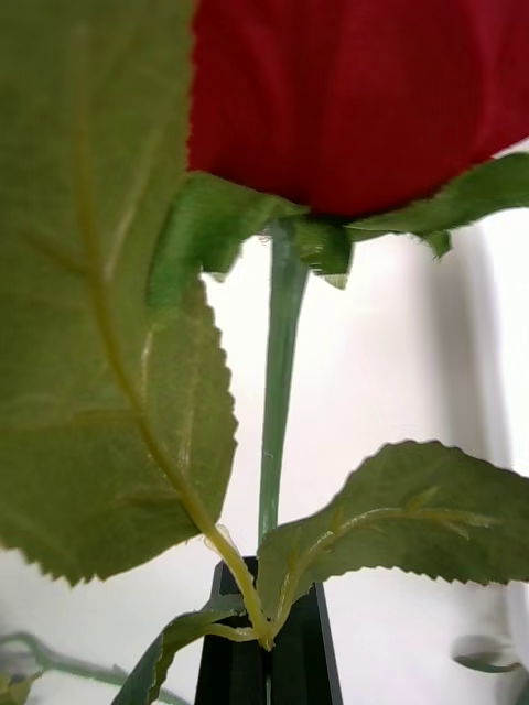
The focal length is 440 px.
| depth to pixel (465, 396) | 299 millimeters |
| pixel (435, 367) distance from lens | 296 millimeters |
| pixel (371, 249) depth (from camera) | 285 millimeters |
| dist pixel (371, 249) to pixel (447, 590) | 259 millimeters |
| pixel (68, 633) distance from viewpoint | 331 millimeters |
